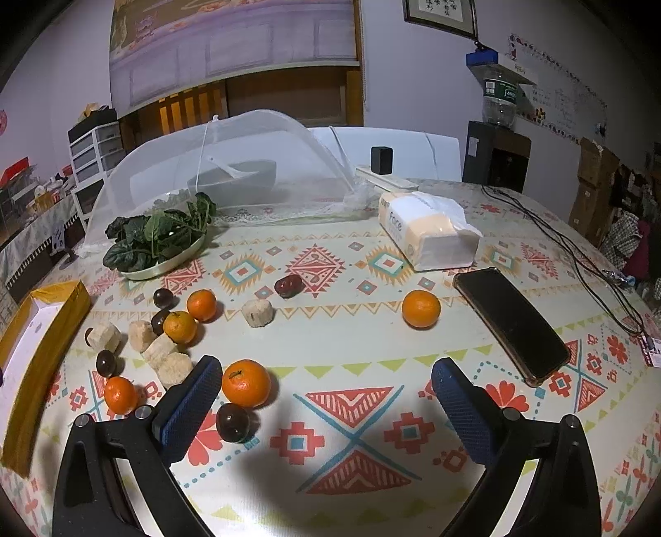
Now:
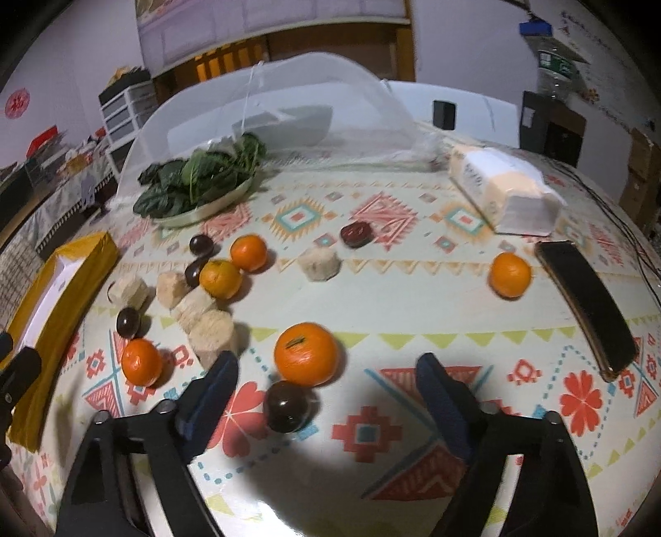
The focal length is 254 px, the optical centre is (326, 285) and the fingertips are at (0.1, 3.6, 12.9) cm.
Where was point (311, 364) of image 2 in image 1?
[247, 389]
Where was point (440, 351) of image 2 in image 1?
[355, 377]
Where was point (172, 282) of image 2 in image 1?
[141, 330]
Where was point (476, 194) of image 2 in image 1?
[398, 239]
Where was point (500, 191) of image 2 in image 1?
[414, 236]
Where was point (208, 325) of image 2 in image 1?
[172, 364]
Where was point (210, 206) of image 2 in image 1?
[169, 262]
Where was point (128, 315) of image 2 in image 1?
[106, 357]
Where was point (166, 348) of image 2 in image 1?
[139, 384]
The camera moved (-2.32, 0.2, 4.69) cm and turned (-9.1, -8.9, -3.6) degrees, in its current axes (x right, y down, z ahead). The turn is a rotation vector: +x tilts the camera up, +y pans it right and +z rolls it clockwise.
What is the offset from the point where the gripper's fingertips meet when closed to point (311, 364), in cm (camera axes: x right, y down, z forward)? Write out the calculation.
In image 1: (247, 389)
Lens distortion: too large to triangulate
Depth: about 12.3 cm
Right of the camera = (x - centre x) * depth / focal length = (311 - 326) * 12.3 / 254 = -0.7 cm
Down from the camera = (y - centre y) * depth / focal length = (364 - 285) * 12.3 / 254 = 3.8 cm
From the fingertips = (right, down, depth) - fingertips = (-0.7, 3.8, 12.3) - (0.1, 3.6, 12.9) = (-0.8, 0.2, -0.6) cm
If I closed now, would that point be between the fingertips? yes
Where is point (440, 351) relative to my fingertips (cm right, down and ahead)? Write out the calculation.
In image 1: (355, 377)
Lens distortion: too large to triangulate
Depth: about 14.6 cm
Right of the camera: about 7.2 cm
Down from the camera: about 4.2 cm
From the fingertips = (right, down, depth) - fingertips = (7.2, 4.2, 14.6) - (0.1, 3.6, 12.9) = (7.1, 0.6, 1.7) cm
If I closed now, would that point be between the fingertips? no
